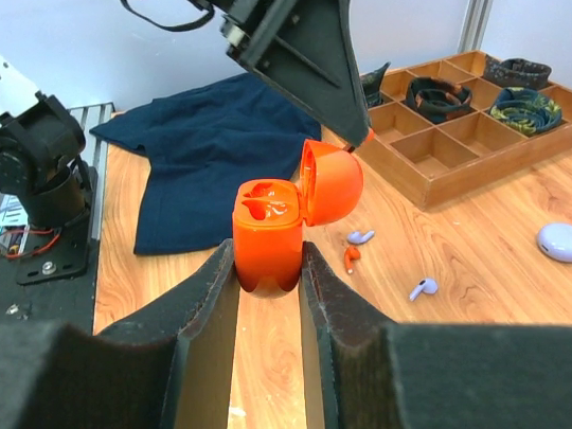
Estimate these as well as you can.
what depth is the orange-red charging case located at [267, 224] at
111 millimeters
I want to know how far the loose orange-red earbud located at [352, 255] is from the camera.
448 millimeters
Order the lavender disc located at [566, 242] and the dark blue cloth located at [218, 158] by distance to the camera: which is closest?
the lavender disc
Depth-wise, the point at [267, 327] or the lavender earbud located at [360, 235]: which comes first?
the point at [267, 327]
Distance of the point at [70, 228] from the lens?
485 millimeters
